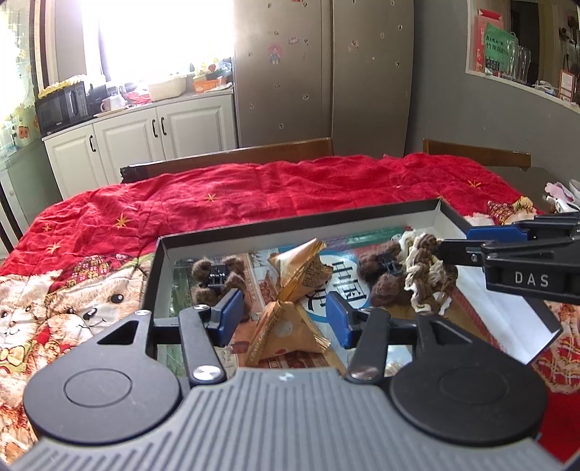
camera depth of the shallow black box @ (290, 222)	26 cm.
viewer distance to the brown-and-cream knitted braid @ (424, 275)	19 cm.
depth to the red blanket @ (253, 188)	39 cm.
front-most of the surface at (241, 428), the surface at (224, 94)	The surface at (241, 428).
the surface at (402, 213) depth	29 cm.
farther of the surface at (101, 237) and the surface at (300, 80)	The surface at (300, 80).
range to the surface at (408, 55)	109 cm.
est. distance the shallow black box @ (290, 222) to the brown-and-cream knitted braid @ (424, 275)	13 cm.
